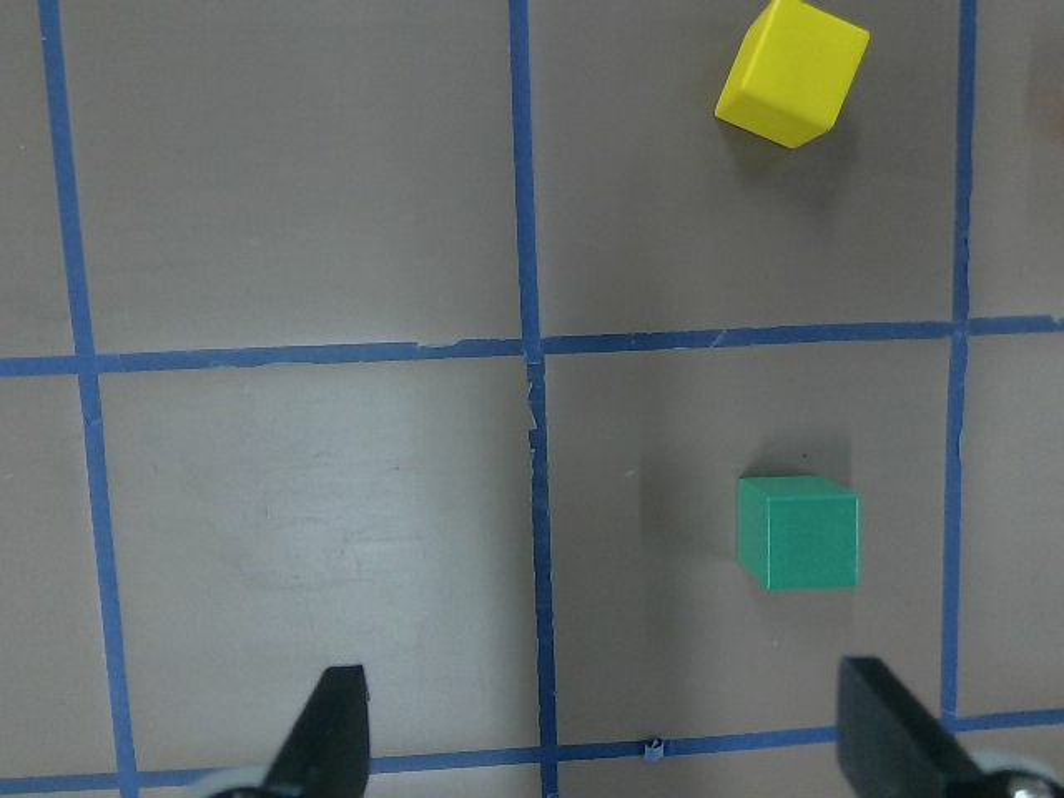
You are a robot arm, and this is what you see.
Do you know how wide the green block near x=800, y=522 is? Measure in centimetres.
6.2 centimetres
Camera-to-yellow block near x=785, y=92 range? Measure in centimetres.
36.6 centimetres
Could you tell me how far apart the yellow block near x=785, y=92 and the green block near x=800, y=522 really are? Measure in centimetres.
21.0 centimetres
